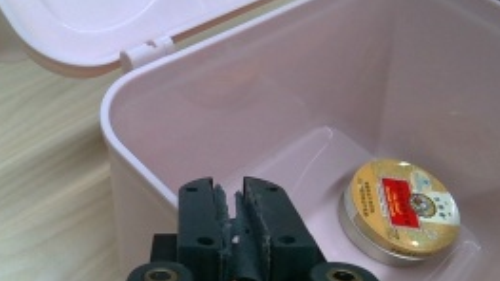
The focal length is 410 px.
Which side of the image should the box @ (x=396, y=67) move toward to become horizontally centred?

left

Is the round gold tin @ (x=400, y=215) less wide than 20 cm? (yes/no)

yes

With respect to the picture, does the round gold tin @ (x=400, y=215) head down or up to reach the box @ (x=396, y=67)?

up

